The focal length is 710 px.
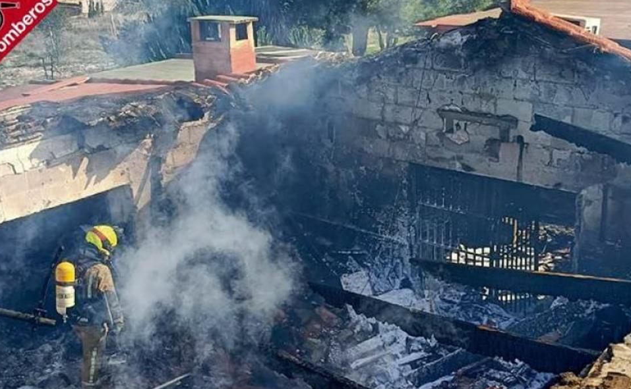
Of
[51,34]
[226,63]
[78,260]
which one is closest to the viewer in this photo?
[78,260]

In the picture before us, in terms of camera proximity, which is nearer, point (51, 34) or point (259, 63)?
point (259, 63)

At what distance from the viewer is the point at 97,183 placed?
406 inches

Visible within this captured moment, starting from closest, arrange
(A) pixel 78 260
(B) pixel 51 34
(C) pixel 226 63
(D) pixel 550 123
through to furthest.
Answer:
(D) pixel 550 123, (A) pixel 78 260, (C) pixel 226 63, (B) pixel 51 34

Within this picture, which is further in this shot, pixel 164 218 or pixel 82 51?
pixel 82 51

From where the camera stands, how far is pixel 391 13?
997 inches

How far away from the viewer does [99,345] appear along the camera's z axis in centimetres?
913

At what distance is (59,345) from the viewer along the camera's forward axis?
10905 millimetres

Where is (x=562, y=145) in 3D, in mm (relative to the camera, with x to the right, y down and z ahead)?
(3172, -636, 9108)

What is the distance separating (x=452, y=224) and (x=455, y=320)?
401 centimetres

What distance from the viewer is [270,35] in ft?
92.5

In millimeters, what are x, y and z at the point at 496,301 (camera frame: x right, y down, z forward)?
(2643, 1571, 10450)

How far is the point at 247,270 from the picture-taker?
11485mm

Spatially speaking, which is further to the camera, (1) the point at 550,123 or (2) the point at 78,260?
(2) the point at 78,260

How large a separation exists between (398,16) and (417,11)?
72 centimetres

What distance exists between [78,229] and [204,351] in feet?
10.7

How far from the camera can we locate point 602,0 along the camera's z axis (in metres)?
16.0

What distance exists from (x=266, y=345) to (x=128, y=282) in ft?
8.13

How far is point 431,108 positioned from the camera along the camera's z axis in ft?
33.9

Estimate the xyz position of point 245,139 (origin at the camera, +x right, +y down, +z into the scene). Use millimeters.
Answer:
(-1165, -913, 11781)

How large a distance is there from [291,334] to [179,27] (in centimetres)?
2295

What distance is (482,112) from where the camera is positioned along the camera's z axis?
9812 millimetres

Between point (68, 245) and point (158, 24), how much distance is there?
2214cm
